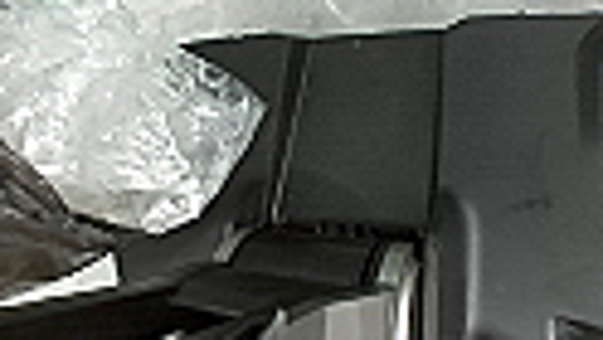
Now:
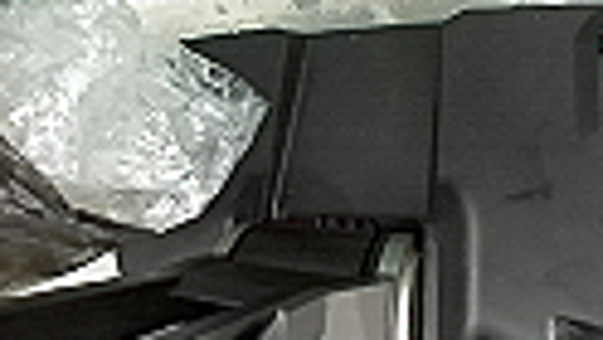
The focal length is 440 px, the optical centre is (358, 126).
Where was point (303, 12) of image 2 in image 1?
out of view
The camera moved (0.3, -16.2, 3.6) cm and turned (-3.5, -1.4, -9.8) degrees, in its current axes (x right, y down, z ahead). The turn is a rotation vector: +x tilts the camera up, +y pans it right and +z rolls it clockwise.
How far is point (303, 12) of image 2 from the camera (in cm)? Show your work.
Match in image 1: out of view, so can't triangulate
Depth by eye ≈ 81.5 cm
